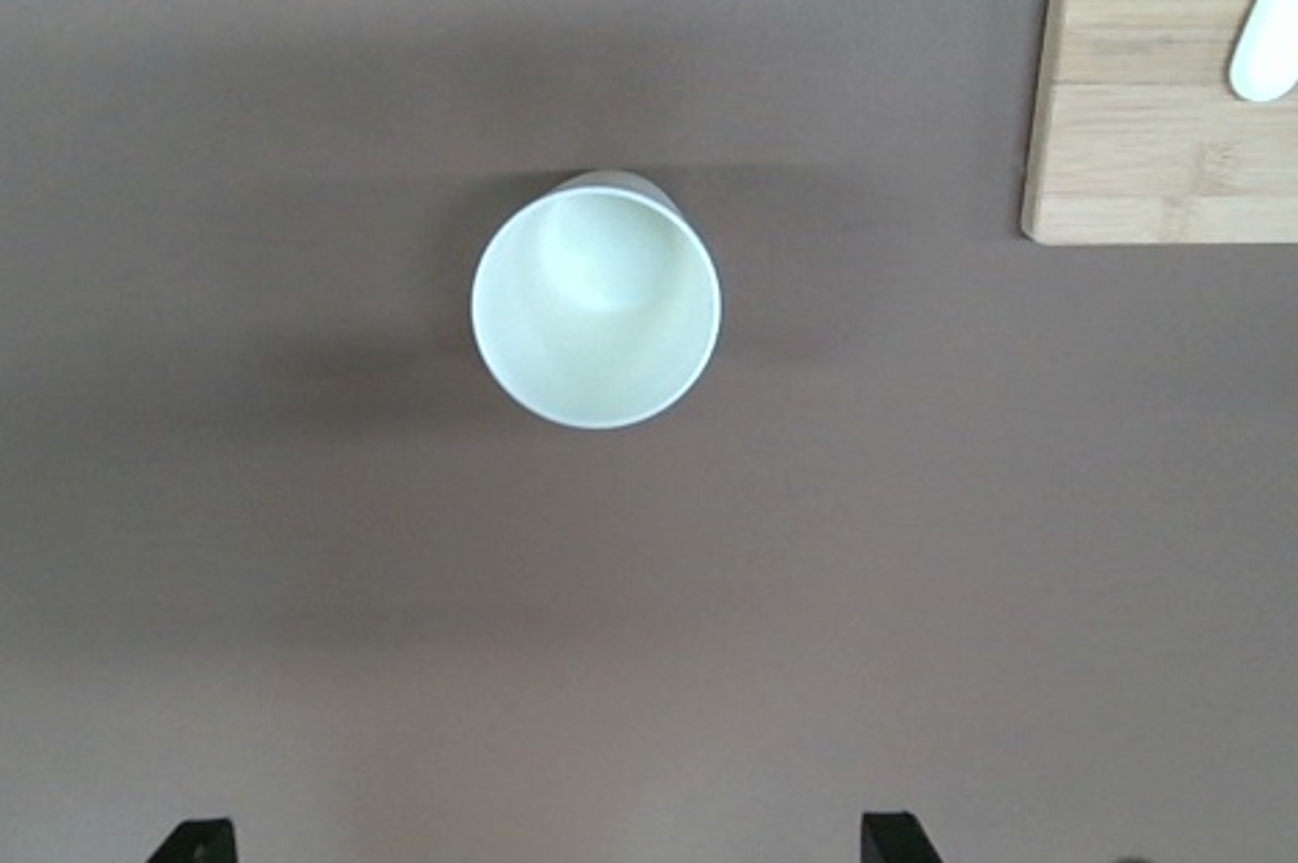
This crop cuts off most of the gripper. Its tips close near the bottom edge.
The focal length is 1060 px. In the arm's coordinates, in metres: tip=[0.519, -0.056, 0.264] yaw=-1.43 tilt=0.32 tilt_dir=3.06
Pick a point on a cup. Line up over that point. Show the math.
Cup: pixel (597, 293)
Going straight down, the gripper lands at: (625, 348)
Error right in the image: about -0.013 m
Error up in the image: about 0.010 m
Image right, in the arm's axes = (cos(yaw), sin(yaw)) = (cos(-1.43), sin(-1.43)) = (0.140, -0.990)
Image up, in the arm's axes = (-sin(yaw), cos(yaw)) = (0.990, 0.140)
Move = error right * image right + error up * image up = -0.013 * (0.140, -0.990) + 0.010 * (0.990, 0.140) = (0.008, 0.014) m
Target = tip + move = (0.519, -0.056) + (0.008, 0.014) = (0.527, -0.042) m
Length of the move = sqrt(0.008^2 + 0.014^2) = 0.016 m
Lined up before moving (within 0.02 m)? 0.016 < 0.02, so yes
